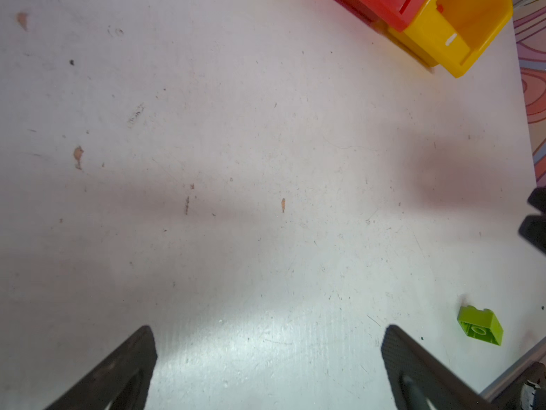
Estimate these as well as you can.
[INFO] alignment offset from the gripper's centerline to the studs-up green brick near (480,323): 24 centimetres right, 14 centimetres down
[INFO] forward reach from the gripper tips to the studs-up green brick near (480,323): 12 centimetres
